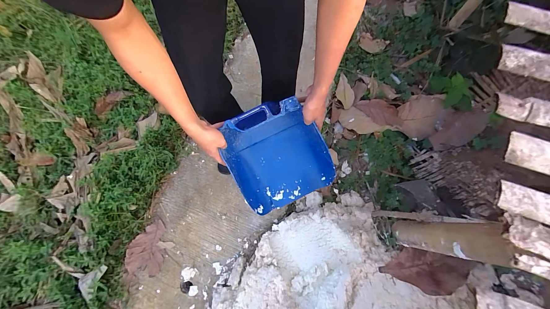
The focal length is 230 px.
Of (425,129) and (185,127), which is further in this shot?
(425,129)

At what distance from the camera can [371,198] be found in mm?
1048

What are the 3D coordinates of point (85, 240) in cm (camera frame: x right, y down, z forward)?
(-79.4, 36.3, 98.2)

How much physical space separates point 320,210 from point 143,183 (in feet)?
2.69

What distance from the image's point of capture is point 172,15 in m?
0.54

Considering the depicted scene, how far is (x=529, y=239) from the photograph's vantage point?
24.7cm

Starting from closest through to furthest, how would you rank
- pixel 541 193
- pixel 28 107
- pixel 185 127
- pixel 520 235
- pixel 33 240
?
pixel 520 235, pixel 541 193, pixel 185 127, pixel 33 240, pixel 28 107

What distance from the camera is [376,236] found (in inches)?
36.46

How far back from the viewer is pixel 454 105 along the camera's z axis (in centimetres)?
103.2

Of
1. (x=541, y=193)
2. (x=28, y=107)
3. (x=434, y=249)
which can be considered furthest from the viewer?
(x=28, y=107)

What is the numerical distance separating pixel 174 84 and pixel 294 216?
29.73 inches

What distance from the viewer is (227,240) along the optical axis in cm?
105.2

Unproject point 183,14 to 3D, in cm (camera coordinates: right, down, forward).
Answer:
(-21.6, -32.9, 55.0)

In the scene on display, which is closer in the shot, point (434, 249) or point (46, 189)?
point (434, 249)

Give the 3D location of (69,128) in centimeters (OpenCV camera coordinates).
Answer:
(-100.4, -12.8, 114.3)

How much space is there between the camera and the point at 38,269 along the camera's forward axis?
94.4 centimetres

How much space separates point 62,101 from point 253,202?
3.909 feet

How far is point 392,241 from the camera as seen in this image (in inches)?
33.43

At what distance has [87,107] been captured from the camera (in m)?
1.18

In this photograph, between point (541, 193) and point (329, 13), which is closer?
point (541, 193)

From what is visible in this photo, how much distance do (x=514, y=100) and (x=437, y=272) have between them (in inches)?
29.87

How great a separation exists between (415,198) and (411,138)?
0.978 ft

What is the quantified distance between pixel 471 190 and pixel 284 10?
0.87m
